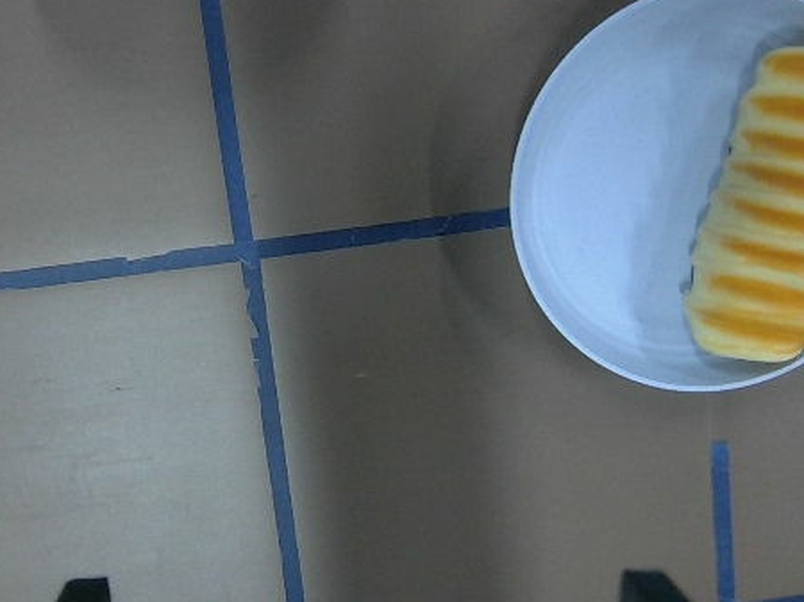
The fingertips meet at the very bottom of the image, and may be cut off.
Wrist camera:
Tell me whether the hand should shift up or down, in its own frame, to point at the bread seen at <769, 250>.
up

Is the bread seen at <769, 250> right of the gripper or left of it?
right

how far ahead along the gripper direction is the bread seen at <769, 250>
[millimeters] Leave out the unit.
240

